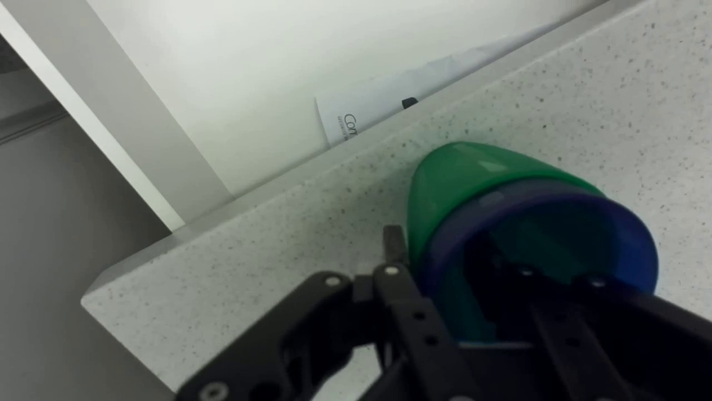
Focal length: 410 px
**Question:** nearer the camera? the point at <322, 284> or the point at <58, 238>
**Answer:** point at <322, 284>

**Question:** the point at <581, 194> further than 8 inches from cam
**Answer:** No

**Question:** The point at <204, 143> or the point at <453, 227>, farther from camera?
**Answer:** point at <204, 143>

